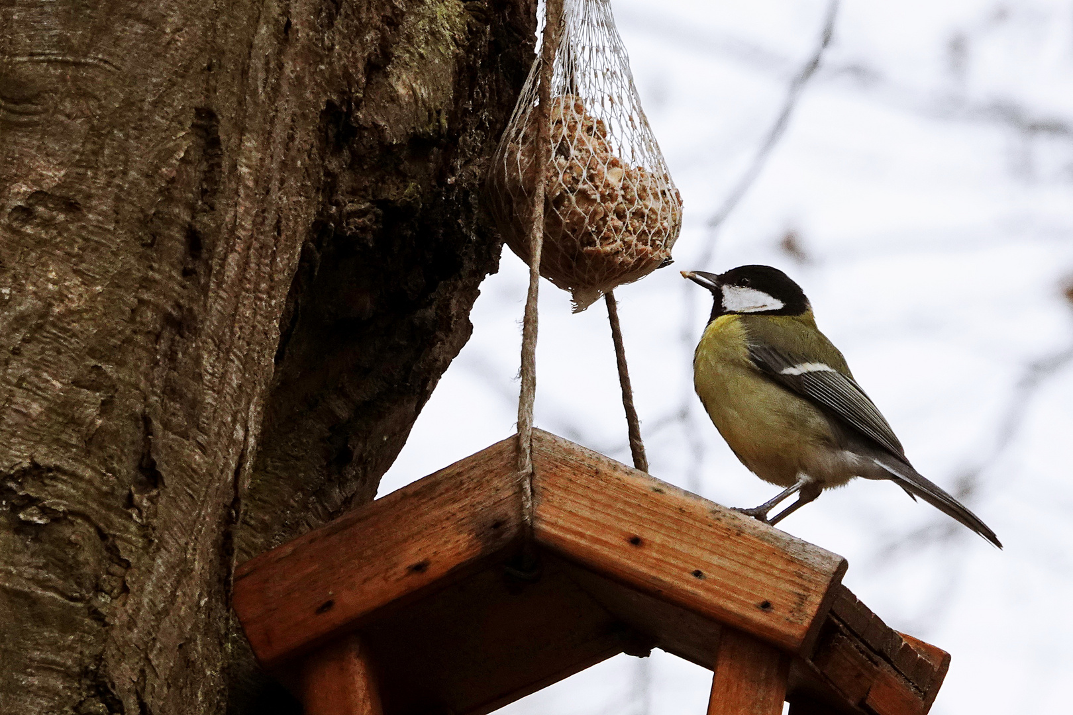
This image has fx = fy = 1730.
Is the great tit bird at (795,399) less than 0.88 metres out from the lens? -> Yep.
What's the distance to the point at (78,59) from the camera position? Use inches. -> 15.2 inches.
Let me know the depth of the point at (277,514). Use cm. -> 47.2 centimetres.
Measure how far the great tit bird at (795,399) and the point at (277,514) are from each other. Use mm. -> 190 millimetres.
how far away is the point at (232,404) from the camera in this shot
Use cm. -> 39.9 centimetres.
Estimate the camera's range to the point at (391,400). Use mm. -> 484 millimetres.
